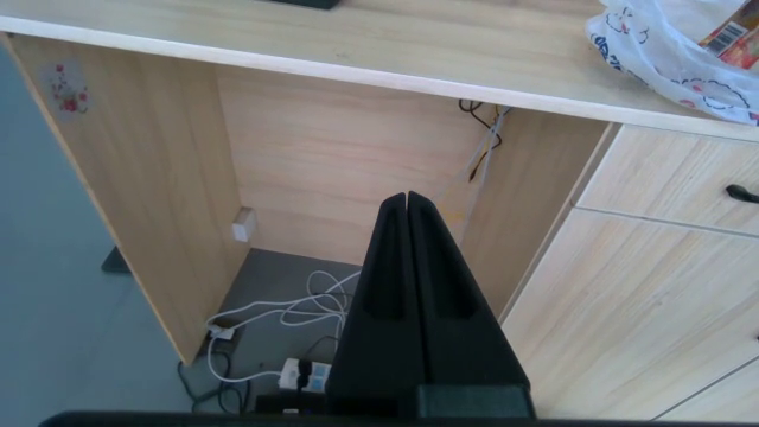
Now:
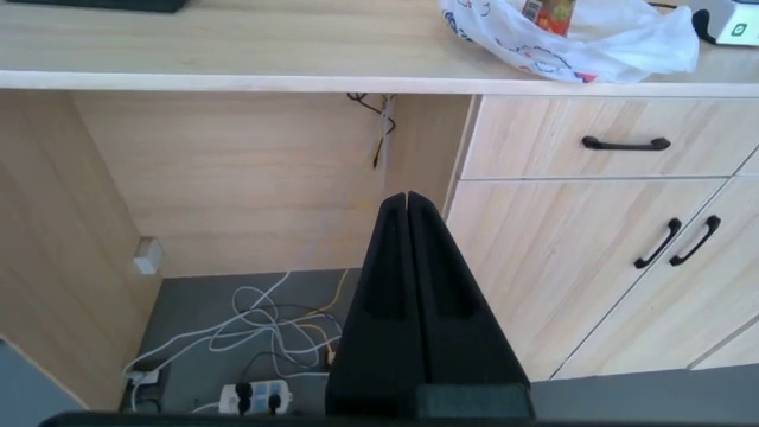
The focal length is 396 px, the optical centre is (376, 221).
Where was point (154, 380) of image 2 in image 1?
[229, 337]
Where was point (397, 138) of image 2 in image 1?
[502, 155]
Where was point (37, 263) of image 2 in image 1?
[164, 212]
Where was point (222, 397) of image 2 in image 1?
[284, 369]
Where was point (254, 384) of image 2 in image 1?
[315, 364]
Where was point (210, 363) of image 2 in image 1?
[279, 334]
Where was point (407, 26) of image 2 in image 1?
[547, 45]
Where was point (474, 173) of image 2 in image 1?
[591, 203]
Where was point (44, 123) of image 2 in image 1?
[192, 93]
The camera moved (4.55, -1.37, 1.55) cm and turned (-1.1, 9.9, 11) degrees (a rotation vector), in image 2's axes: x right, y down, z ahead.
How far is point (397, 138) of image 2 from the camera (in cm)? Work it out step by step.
In image 1: (502, 155)
Lens distortion: small
With the camera's turn undone = (502, 155) rotated by (1.1, -9.9, -11) degrees = (416, 134)
Disparity in x = 416 - 397 = 19 px
Pixels from centre = 416 - 376 = 40 px
Depth = (focal length × move right - pixels from centre × move ahead) / disparity = (396 × 4.55 - 40 × 1.55) / 19 = (1801.8 - 62) / 19 = 1739.8 / 19 = 91.6 cm
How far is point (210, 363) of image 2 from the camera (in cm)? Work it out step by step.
In image 1: (279, 334)
Lens distortion: small
With the camera's turn undone = (279, 334) rotated by (1.1, -9.9, -11) degrees = (228, 356)
Disparity in x = 228 - 210 = 18 px
Pixels from centre = 228 - 376 = -148 px
Depth = (focal length × move right - pixels from centre × move ahead) / disparity = (396 × 4.55 - (-148) × 1.55) / 18 = (1801.8 - (-229.4)) / 18 = 2031.2 / 18 = 112.8 cm
